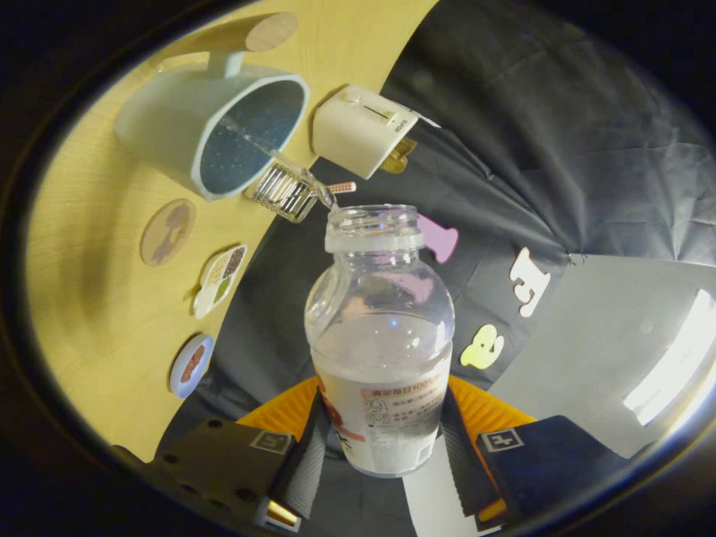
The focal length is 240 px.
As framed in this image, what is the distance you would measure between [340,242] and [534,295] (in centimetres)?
130.6

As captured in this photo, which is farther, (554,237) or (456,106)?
(554,237)

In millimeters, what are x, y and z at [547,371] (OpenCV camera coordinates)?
(1026, 655, 926)

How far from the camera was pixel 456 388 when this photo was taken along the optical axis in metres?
0.105

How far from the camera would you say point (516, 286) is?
38.26 inches

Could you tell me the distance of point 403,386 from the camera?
8.3 centimetres

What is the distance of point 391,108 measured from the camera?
1.019 ft

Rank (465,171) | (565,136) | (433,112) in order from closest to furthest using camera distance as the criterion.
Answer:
(565,136), (433,112), (465,171)

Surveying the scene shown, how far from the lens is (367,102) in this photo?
0.305m

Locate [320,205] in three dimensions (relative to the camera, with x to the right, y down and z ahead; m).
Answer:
(-0.121, -0.225, 0.738)

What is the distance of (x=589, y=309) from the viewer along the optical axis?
2.746ft

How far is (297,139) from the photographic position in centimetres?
36.9

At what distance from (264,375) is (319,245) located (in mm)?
549

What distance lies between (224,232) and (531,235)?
1.190 meters

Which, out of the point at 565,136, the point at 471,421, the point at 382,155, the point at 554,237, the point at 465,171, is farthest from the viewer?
the point at 554,237

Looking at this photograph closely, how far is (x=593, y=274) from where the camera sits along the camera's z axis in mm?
872

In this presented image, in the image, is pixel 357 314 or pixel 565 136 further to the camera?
pixel 565 136

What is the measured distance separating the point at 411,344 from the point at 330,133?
0.406m

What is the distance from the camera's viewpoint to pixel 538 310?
1033 mm

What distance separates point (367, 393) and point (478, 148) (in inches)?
37.55

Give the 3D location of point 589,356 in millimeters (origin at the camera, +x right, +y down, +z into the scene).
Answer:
(1160, 510, 735)

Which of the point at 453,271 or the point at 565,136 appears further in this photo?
the point at 453,271

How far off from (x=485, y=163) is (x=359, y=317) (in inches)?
38.51
